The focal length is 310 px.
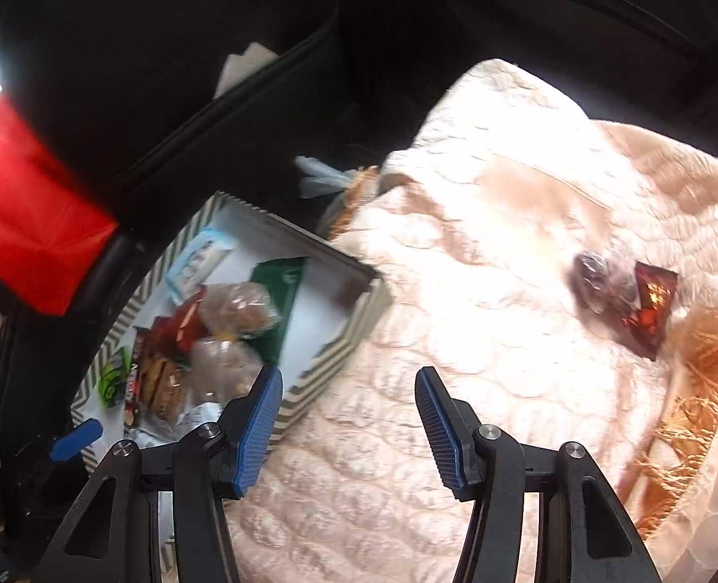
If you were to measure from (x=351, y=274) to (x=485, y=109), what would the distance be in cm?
25.9

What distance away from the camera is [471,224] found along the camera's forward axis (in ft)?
0.696

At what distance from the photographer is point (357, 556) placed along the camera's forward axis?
131 millimetres

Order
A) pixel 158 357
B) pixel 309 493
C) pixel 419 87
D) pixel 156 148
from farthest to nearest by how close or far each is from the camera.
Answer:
1. pixel 419 87
2. pixel 156 148
3. pixel 158 357
4. pixel 309 493

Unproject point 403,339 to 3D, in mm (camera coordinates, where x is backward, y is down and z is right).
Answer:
(-184, 29, 28)

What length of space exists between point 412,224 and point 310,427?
165 millimetres

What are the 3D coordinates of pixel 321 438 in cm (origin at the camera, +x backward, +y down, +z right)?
(-17.1, 9.0, -2.2)

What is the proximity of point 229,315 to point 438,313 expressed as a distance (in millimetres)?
134

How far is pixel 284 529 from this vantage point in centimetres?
14.6

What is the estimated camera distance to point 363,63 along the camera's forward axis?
0.488 metres

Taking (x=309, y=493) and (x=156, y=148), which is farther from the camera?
(x=156, y=148)

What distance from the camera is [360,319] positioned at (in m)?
0.174

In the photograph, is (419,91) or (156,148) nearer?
(156,148)

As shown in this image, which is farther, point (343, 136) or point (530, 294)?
point (343, 136)

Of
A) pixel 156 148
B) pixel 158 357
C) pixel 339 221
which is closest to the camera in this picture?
pixel 158 357

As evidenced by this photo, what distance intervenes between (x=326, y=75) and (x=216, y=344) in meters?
0.422

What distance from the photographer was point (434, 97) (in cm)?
53.8

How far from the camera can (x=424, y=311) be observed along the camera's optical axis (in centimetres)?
18.8

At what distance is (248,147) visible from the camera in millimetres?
347

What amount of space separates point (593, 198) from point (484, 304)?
16.7cm

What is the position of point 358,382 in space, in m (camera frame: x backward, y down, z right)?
(-0.181, 0.056, 0.000)

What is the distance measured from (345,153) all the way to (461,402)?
1.830 feet

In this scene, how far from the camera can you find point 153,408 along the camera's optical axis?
19.0 cm
